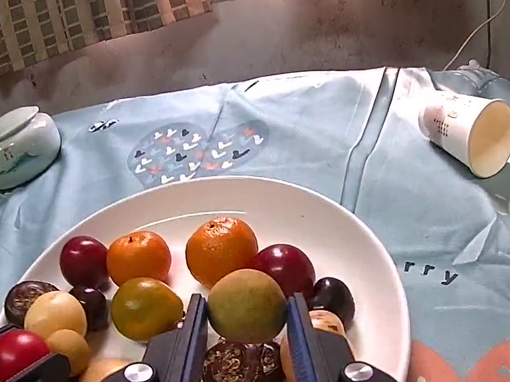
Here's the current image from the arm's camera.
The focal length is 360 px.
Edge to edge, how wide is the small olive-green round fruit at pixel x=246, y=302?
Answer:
1 inch.
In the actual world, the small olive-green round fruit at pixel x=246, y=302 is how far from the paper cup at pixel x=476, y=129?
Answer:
10 inches.
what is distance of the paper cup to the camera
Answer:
10 inches.
